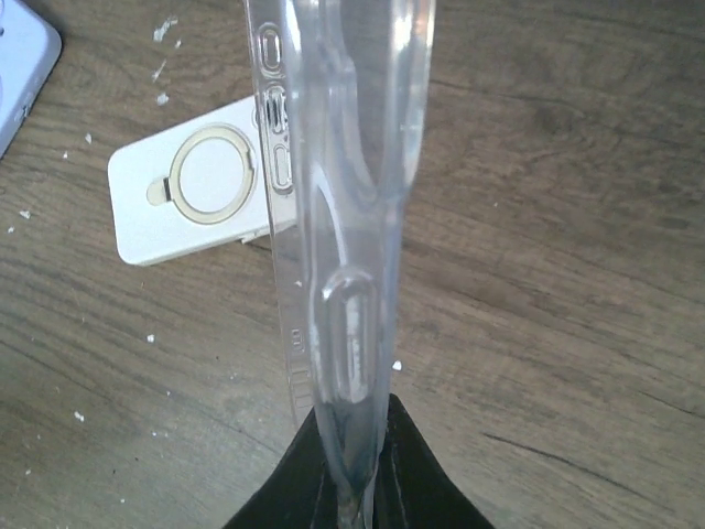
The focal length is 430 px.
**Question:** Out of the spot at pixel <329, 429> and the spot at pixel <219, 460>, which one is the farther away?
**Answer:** the spot at pixel <219, 460>

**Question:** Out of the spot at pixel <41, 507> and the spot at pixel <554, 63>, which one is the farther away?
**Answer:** the spot at pixel <41, 507>

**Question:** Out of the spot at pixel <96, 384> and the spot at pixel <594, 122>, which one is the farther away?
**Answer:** the spot at pixel <96, 384>

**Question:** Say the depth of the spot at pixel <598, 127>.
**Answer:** 20 cm

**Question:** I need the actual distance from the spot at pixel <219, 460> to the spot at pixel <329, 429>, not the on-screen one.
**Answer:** 21 cm

